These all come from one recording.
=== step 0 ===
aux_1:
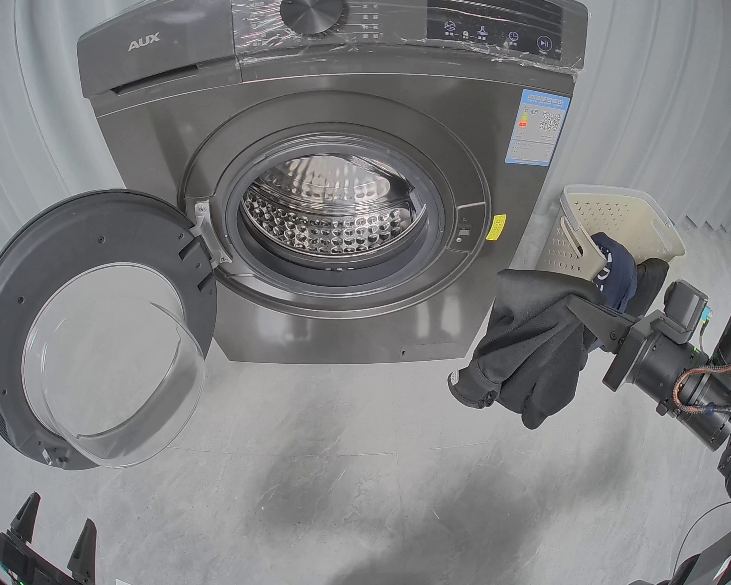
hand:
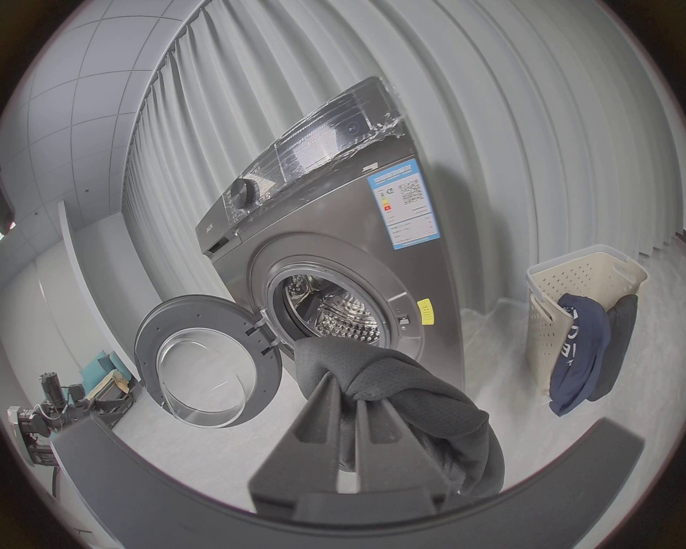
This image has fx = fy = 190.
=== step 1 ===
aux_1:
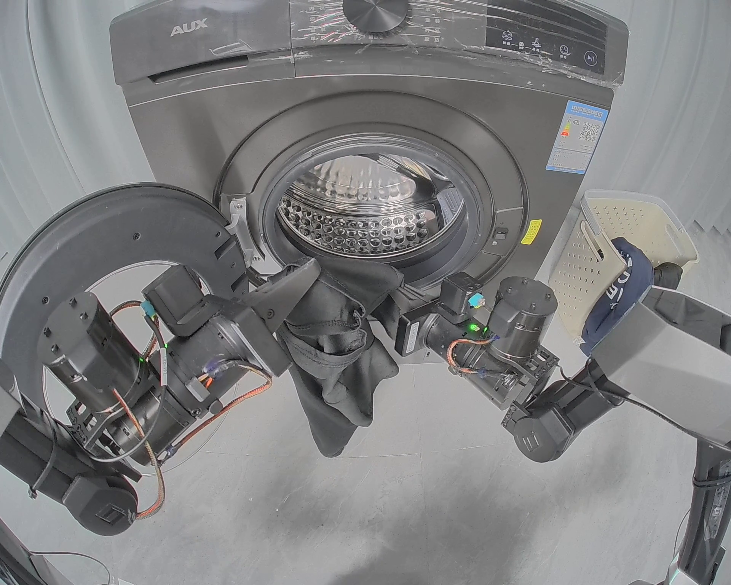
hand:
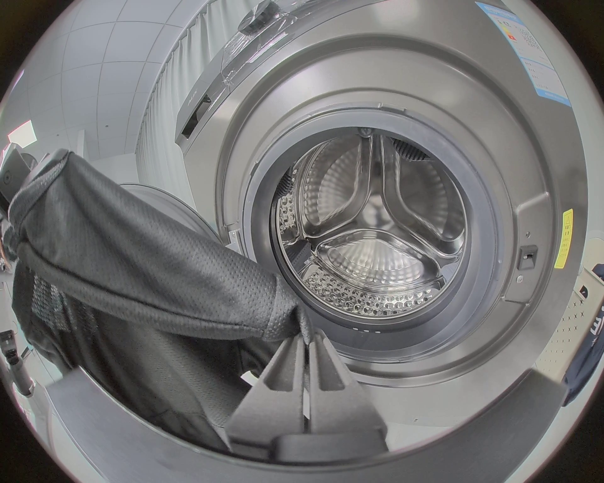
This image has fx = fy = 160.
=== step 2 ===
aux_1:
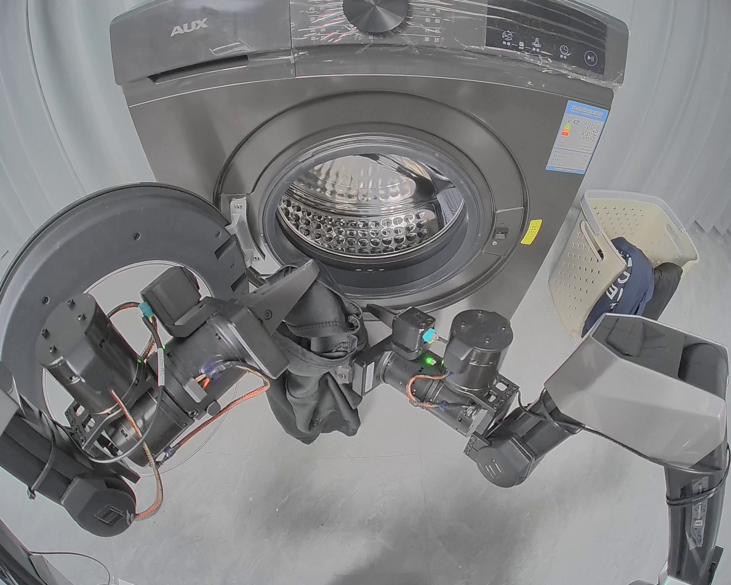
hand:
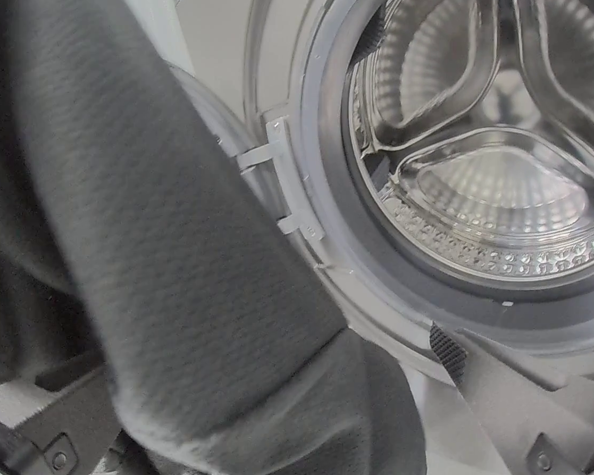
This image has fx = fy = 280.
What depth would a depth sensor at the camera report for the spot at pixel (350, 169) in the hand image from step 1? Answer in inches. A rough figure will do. 16 inches
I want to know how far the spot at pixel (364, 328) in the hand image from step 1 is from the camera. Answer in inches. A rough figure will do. 10 inches
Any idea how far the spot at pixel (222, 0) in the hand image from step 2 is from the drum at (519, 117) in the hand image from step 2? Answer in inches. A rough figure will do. 17 inches
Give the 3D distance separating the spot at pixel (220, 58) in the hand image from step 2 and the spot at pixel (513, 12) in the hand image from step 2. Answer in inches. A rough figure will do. 16 inches
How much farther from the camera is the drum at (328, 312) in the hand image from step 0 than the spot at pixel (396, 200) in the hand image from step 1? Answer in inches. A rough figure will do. 16 inches
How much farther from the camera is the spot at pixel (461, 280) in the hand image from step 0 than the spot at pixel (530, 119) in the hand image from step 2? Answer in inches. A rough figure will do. 21 inches
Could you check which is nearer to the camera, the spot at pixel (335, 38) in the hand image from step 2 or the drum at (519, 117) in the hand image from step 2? the spot at pixel (335, 38) in the hand image from step 2
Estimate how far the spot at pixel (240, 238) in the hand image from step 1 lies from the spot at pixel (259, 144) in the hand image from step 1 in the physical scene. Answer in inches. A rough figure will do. 6 inches
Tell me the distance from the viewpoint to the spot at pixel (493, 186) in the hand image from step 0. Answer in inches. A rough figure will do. 23 inches
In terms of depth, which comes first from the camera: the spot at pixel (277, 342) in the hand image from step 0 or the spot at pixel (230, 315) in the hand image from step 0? the spot at pixel (230, 315) in the hand image from step 0
